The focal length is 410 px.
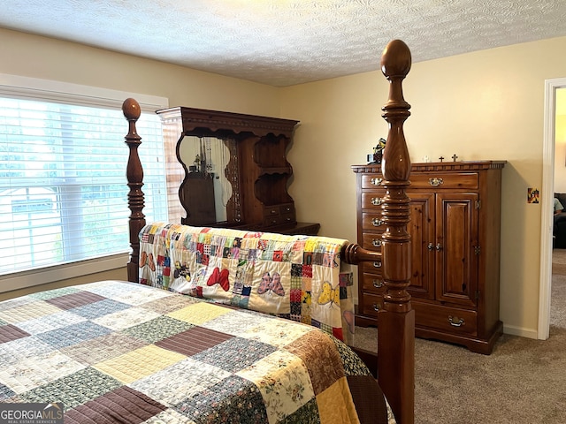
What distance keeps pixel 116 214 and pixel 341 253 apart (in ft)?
7.53

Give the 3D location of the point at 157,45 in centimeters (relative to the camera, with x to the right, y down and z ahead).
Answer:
(-91, -122, 297)

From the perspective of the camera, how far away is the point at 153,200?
11.4 ft

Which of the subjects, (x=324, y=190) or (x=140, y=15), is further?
(x=324, y=190)

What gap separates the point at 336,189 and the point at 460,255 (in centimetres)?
152

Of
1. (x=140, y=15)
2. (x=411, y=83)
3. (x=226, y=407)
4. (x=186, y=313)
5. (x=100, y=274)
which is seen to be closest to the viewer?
(x=226, y=407)

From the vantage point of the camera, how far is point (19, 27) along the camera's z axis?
8.28 feet

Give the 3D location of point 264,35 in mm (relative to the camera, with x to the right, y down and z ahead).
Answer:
(-125, -1219, 2805)

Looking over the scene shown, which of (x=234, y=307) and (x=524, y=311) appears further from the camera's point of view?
(x=524, y=311)

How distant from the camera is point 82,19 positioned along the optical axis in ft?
7.97

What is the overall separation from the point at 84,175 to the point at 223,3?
1.62 m

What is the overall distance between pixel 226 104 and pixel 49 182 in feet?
5.95

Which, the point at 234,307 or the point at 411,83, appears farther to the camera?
the point at 411,83

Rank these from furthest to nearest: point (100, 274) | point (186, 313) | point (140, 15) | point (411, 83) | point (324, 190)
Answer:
point (324, 190), point (411, 83), point (100, 274), point (140, 15), point (186, 313)

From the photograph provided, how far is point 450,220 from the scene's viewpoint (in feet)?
10.3

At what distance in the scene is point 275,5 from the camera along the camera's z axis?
7.59 feet

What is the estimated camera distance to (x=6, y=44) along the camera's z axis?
254 centimetres

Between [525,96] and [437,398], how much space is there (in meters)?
2.37

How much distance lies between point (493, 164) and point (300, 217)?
2.13 metres

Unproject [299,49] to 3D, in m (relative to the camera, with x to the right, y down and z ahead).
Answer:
(0.13, -1.26, 3.16)

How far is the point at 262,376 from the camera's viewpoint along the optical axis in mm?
1068

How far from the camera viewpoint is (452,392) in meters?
2.53

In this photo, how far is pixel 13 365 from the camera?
1.18 meters
